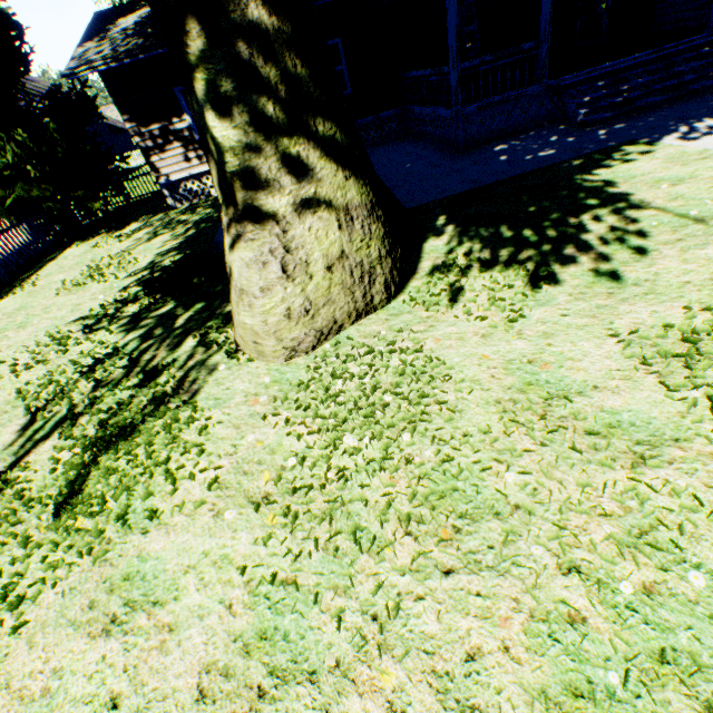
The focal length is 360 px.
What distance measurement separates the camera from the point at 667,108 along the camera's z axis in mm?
9086

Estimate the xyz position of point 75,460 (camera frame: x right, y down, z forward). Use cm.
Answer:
(-313, 116, 397)

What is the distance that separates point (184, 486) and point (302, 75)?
422 centimetres

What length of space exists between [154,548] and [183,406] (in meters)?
1.76

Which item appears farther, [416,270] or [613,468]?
[416,270]

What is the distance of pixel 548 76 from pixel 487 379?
13.1 meters

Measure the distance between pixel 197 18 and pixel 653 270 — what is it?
543 cm

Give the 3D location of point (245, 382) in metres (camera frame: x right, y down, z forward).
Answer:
(-1.37, 0.32, 4.40)

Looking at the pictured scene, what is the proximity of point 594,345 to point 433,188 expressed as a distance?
6.39 meters

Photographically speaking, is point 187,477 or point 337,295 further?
point 337,295

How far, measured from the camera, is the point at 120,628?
253 centimetres

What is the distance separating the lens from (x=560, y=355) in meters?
3.53

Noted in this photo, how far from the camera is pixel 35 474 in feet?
13.2

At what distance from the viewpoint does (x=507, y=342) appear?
3854 millimetres

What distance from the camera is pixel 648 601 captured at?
195 centimetres

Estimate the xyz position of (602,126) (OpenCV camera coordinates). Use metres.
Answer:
(6.37, -5.96, 9.24)

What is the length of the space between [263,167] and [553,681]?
15.2 ft

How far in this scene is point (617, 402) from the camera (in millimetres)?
2980

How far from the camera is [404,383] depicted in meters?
3.74

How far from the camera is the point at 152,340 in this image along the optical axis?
589 centimetres

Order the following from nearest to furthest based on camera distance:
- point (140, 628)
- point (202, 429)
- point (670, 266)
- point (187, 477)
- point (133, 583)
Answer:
point (140, 628)
point (133, 583)
point (187, 477)
point (202, 429)
point (670, 266)

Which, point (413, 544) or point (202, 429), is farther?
point (202, 429)

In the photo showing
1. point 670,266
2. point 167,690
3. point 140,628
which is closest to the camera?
point 167,690
